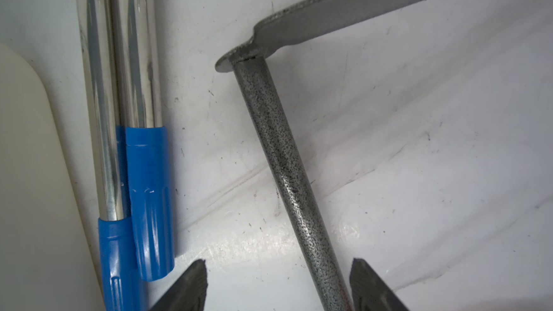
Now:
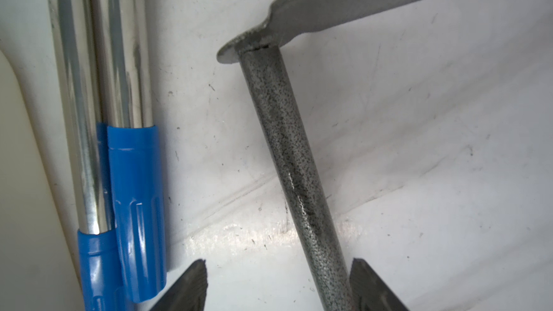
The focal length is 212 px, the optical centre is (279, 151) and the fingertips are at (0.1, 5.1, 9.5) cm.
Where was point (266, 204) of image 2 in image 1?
[259, 191]
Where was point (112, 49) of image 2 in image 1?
[130, 65]
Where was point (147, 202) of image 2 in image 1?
[158, 193]
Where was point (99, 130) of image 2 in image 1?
[118, 131]
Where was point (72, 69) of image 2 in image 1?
[97, 84]
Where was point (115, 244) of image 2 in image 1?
[131, 230]
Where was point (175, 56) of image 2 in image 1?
[180, 68]
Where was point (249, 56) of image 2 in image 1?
[240, 65]
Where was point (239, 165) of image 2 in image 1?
[236, 158]
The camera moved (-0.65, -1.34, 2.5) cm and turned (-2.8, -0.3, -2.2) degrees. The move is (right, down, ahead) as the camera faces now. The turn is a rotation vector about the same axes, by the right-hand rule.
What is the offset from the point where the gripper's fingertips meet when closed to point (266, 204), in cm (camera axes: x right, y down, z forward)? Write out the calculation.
In image 1: (259, 191)
Lens distortion: small
With the camera's turn undone = (259, 191) rotated by (2.8, 0.3, 2.2) degrees = (259, 180)
Shift in y = 180 − 204 = -24 px
Pixels from centre = 180 − 151 = 29 px
Depth = (focal length × move down − pixels from centre × move ahead) / shift = (212 × (-1.34) − 29 × 2.5) / (-24) = (-284.08 − 72.5) / (-24) = -356.58 / (-24) = 14.9 cm
Right of the camera ≈ -0.9 cm
Down from the camera ≈ 3.5 cm
From the fingertips = (right, down, depth) − fingertips = (-0.9, 3.5, 14.9) − (0.1, 5.1, 9.5) = (-1.0, -1.6, 5.4) cm
Between the fingers? no
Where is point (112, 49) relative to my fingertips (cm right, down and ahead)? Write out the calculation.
In image 1: (130, 65)
Lens distortion: small
With the camera's turn undone = (130, 65) rotated by (2.8, 0.3, 2.2) degrees = (132, 47)
Shift in x = 132 − 112 = 20 px
Pixels from centre = 132 − 279 = -147 px
Depth = (focal length × move right − pixels from centre × move ahead) / shift = (212 × (-0.65) − (-147) × 2.5) / 20 = (-137.8 − (-367.5)) / 20 = 229.7 / 20 = 11.5 cm
Right of the camera ≈ -9.1 cm
Down from the camera ≈ -5.2 cm
From the fingertips = (right, down, depth) − fingertips = (-9.1, -5.2, 11.5) − (0.1, 5.1, 9.5) = (-9.2, -10.3, 2.0) cm
Between the fingers? no
